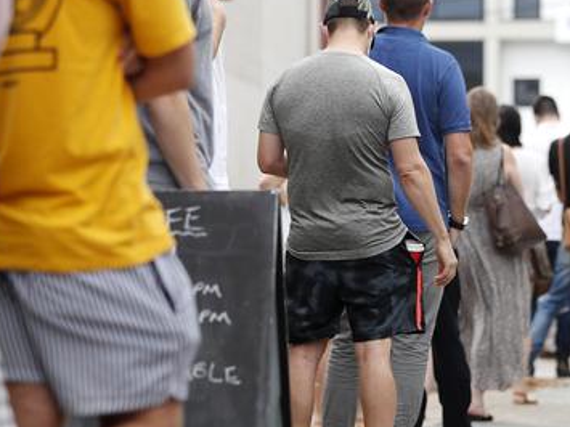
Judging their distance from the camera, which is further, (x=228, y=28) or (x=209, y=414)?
(x=228, y=28)

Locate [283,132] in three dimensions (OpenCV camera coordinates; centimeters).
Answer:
(-1, -27, 1202)

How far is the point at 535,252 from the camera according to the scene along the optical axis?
19.9 metres

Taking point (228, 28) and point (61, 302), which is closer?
point (61, 302)

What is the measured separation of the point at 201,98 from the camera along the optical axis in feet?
31.3

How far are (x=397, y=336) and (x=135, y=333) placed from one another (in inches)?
263

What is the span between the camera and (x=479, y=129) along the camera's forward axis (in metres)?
17.8

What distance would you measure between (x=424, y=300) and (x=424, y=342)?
0.16 metres

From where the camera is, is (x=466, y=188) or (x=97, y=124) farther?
(x=466, y=188)

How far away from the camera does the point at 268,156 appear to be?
12219mm

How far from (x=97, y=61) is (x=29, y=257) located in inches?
18.1

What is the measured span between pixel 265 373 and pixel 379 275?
9.90ft

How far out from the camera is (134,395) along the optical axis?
661 centimetres

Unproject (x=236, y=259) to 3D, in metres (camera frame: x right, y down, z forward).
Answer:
(-0.12, 0.12, 9.09)

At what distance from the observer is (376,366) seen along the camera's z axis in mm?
12010

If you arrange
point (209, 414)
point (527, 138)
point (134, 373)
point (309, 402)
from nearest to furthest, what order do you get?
1. point (134, 373)
2. point (209, 414)
3. point (309, 402)
4. point (527, 138)

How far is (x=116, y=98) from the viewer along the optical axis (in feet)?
22.5

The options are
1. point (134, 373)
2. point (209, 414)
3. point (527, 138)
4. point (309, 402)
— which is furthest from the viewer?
point (527, 138)

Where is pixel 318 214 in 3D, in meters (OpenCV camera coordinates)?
(0.11, 0.00, 11.87)

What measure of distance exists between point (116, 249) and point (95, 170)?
0.16 meters

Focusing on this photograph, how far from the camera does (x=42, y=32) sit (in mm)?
6866

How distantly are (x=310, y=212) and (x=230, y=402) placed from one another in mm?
2972

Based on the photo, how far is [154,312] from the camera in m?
6.64
